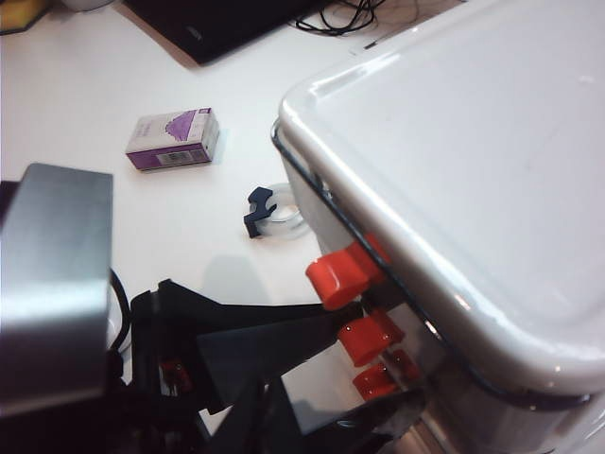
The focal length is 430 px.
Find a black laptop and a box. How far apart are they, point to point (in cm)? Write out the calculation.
Black laptop: pixel (206, 28), depth ≈ 54.0 cm
Box: pixel (177, 137), depth ≈ 39.0 cm
Offset in the image plane ≈ 16.7 cm
Depth offset = 54.0 − 39.0 = 15.0 cm
Total distance = √(offset in the image plane² + depth offset²) = √(16.7² + 15.0²) = 22.4 cm
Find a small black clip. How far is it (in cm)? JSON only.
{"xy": [261, 194], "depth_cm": 33.6}
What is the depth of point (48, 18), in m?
0.771
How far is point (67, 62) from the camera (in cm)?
62.0
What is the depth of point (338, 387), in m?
0.245
